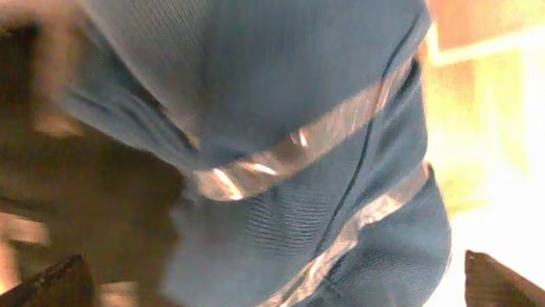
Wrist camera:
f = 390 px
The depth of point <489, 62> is 8.8 inches.
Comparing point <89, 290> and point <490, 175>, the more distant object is point <490, 175>.
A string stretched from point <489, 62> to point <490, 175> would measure 2.7 inches.
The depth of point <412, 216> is 6.8 inches.
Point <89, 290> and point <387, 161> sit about 4.4 inches from each other.
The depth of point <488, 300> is 3.1 inches.
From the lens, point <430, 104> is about 9.0 inches away.
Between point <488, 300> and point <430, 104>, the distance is 6.6 inches.
